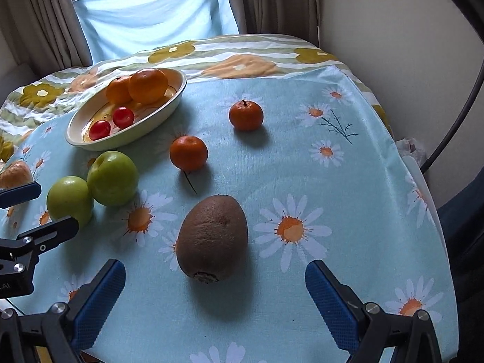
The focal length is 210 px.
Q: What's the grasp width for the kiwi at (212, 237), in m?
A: 0.047 m
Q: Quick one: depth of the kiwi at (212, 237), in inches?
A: 5.2 in
